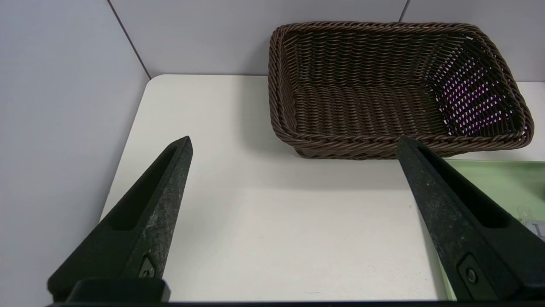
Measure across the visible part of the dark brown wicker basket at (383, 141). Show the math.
True size ≈ 30.1 cm
Edge pixels: (268, 90), (519, 90)
Size in the image = 519 - 268 = 251 px
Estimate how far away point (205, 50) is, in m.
0.44
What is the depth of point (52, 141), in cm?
29.4
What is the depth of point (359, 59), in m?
0.42
